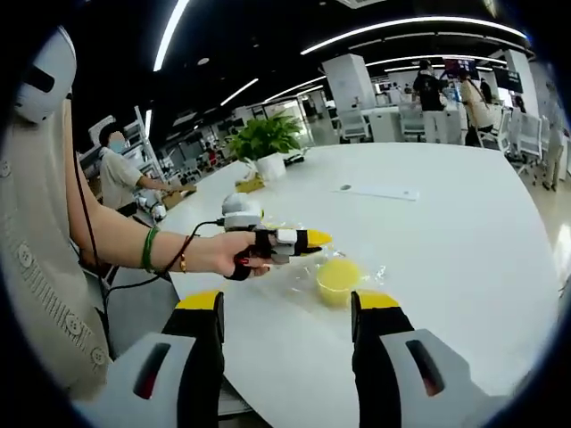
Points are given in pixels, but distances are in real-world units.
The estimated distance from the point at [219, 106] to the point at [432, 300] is 6.52 m.
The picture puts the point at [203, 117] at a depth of 5.19 m.
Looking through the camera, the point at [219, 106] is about 5.14 m away.
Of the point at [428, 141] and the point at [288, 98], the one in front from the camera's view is the point at [428, 141].
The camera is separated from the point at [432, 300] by 0.20 m.
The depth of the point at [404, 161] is 0.65 m.
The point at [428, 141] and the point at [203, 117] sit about 6.09 m from each other.
